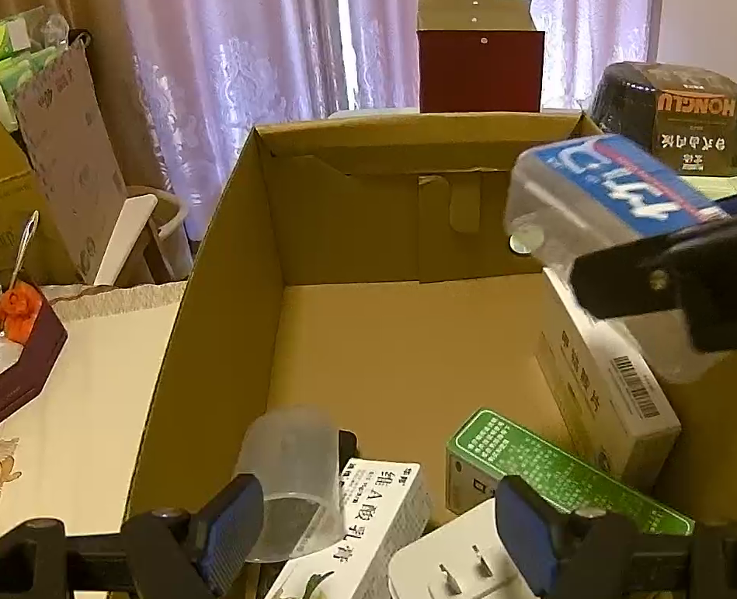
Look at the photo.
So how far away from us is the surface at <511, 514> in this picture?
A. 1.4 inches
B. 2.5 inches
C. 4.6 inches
C
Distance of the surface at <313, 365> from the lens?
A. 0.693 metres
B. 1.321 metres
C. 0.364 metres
C
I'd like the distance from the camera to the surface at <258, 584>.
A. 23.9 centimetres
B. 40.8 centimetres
A
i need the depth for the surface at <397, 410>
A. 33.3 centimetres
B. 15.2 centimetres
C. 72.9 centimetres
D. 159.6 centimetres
A
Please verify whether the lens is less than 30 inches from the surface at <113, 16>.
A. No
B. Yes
A
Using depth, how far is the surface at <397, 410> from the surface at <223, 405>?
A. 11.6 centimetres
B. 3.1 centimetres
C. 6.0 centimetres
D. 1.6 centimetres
A
